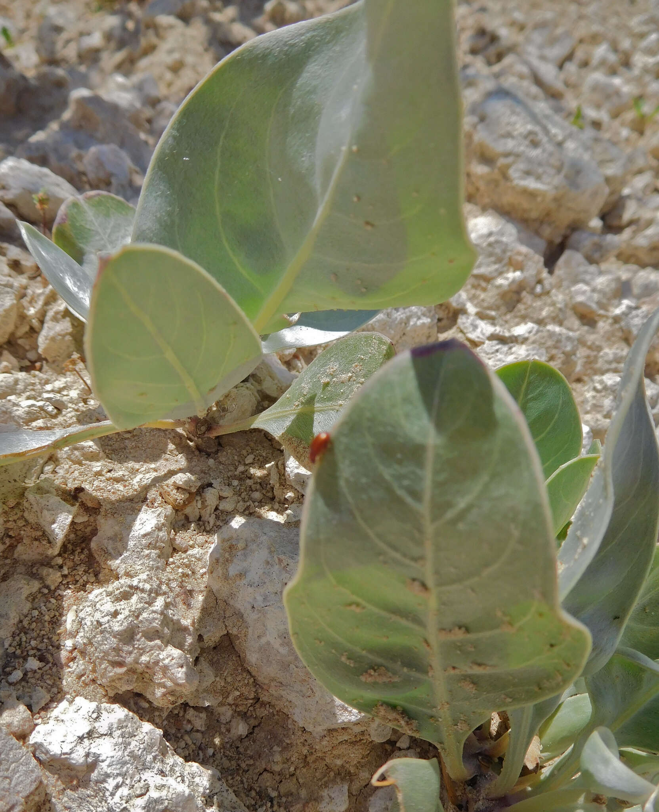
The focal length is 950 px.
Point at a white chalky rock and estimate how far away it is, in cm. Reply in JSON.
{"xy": [265, 619], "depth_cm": 24.2}
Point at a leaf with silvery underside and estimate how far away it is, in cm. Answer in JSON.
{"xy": [433, 555], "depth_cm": 17.6}
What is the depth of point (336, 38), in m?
0.20
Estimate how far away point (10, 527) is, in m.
0.26
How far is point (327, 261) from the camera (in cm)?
21.8
